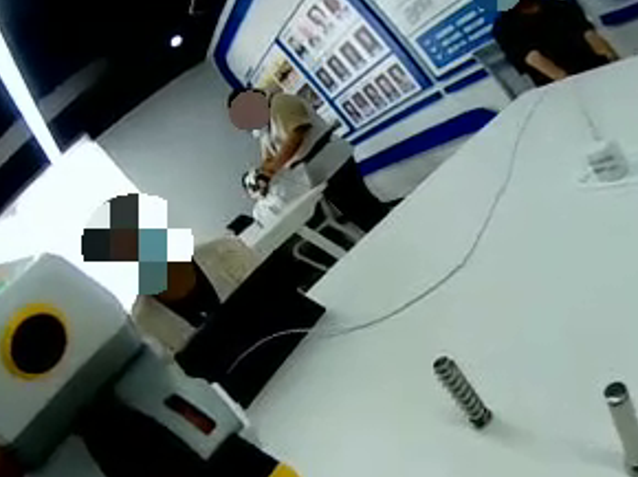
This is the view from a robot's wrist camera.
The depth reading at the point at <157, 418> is 6 inches.
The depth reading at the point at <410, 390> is 15 inches.
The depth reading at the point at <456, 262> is 21 inches.
